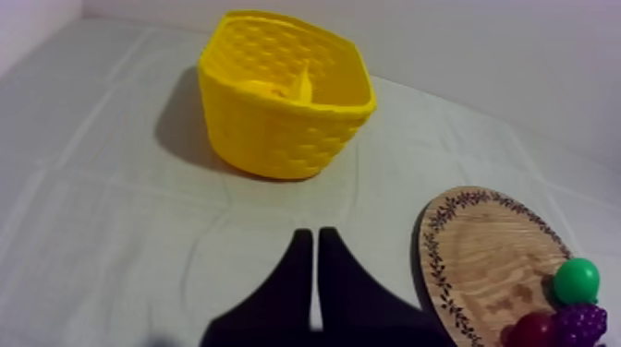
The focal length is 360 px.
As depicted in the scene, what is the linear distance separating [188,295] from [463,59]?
665 millimetres

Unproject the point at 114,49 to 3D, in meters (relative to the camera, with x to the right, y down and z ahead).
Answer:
(-0.340, -0.221, 0.524)

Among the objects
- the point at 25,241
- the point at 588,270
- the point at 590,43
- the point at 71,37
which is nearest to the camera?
the point at 25,241

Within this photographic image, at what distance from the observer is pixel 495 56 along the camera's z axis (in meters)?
0.652

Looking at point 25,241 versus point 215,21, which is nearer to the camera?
point 25,241

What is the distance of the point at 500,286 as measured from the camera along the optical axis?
0.380 metres

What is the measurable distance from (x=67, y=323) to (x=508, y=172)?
69.4 cm

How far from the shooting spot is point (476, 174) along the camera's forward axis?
55.4 centimetres

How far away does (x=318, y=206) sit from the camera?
15.78 inches

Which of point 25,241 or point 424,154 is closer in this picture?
point 25,241

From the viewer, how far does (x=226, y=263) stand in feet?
1.022

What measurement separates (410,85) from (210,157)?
47.4cm

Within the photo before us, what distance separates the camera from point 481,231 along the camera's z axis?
44.3cm

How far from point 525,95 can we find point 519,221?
39.0cm

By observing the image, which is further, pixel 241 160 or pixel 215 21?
pixel 215 21

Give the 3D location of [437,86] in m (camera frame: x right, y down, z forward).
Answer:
(0.270, -0.191, 0.707)

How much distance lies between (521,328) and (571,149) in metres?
0.765

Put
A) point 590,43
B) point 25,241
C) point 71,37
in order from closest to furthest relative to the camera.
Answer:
point 25,241
point 71,37
point 590,43

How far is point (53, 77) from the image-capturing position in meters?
0.430

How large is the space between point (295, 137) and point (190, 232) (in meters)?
0.137

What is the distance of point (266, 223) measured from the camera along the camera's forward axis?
1.183 ft

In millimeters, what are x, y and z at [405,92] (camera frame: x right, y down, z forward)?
(192, -169, 691)

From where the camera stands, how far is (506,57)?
0.651m
